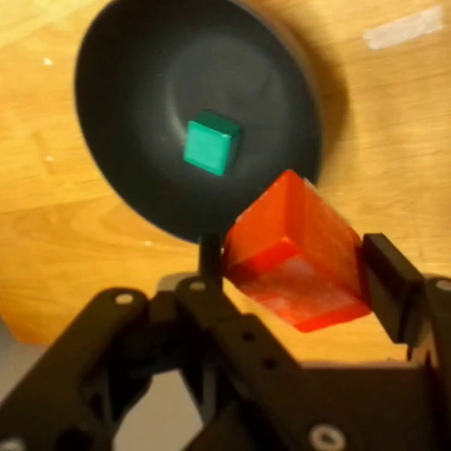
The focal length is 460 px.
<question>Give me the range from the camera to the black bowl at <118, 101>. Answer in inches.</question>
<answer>I'd estimate 13.9 inches.</answer>
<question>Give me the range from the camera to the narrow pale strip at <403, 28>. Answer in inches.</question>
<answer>I'd estimate 10.5 inches.</answer>
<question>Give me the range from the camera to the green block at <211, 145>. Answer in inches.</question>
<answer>I'd estimate 13.2 inches.</answer>
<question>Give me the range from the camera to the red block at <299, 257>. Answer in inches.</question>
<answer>I'd estimate 5.2 inches.</answer>
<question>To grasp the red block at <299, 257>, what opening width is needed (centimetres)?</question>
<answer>It measures about 5.1 centimetres.</answer>
